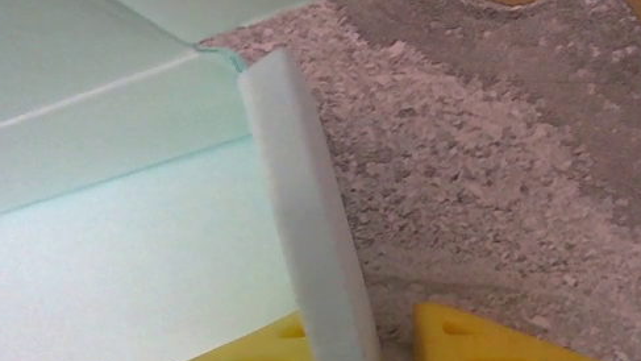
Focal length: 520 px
Operator: Give the along-axis distance from the fingertip plane to the paper box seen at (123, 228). Tell me briefly.
Robot: 0.022 metres along the approach axis.
Operator: Is the paper box to the gripper's left or to its right? Tell me briefly.
Robot: From what I can see, left.
